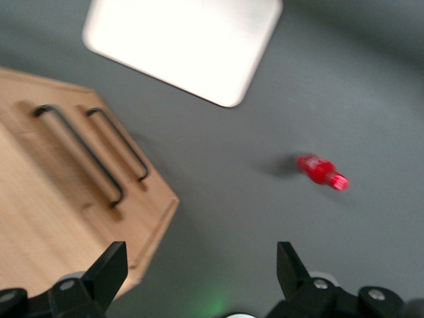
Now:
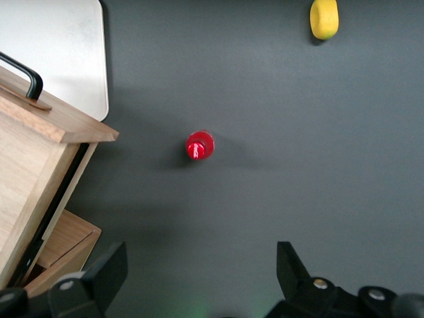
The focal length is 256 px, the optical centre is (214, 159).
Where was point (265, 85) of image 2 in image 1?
[379, 139]
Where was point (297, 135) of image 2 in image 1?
[384, 190]
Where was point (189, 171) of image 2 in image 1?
[281, 182]
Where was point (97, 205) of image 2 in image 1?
[187, 176]
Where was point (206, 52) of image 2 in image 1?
[346, 89]
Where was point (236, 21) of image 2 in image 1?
[384, 75]
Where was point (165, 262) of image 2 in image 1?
[222, 248]
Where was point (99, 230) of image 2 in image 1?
[178, 199]
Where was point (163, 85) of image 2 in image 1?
[297, 100]
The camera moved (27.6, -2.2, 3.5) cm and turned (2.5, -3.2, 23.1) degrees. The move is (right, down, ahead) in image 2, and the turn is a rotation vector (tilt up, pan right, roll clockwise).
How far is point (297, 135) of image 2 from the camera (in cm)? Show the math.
Match in image 1: (384, 190)
Lens distortion: small
Without the rotation = (384, 190) rotated by (-2.5, 3.2, -23.1) degrees = (406, 127)
Shift in x = 406 - 297 = 109 px
Pixels from centre = 406 - 214 = 192 px
Depth = (focal length × move right - pixels from centre × move ahead) / shift = (256 × 27.6 - 192 × 3.5) / 109 = (7065.6 - 672) / 109 = 6393.6 / 109 = 58.7 cm
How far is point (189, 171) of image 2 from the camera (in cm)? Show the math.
Match in image 1: (281, 182)
Lens distortion: small
Without the rotation = (281, 182) rotated by (-2.5, 3.2, -23.1) degrees = (302, 162)
Shift in x = 302 - 189 = 113 px
Pixels from centre = 302 - 214 = 88 px
Depth = (focal length × move right - pixels from centre × move ahead) / shift = (256 × 27.6 - 88 × 3.5) / 113 = (7065.6 - 308) / 113 = 6757.6 / 113 = 59.8 cm
